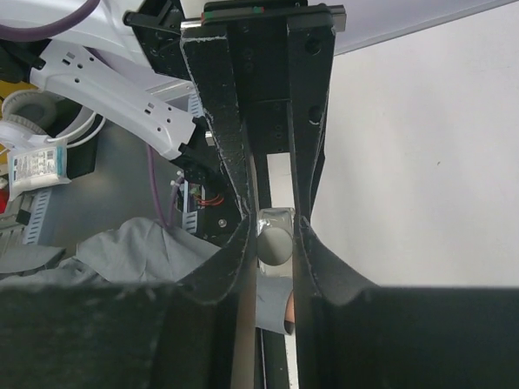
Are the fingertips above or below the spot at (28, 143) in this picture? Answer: Below
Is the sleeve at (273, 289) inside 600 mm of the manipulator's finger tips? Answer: Yes
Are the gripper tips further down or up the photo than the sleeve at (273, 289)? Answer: Up
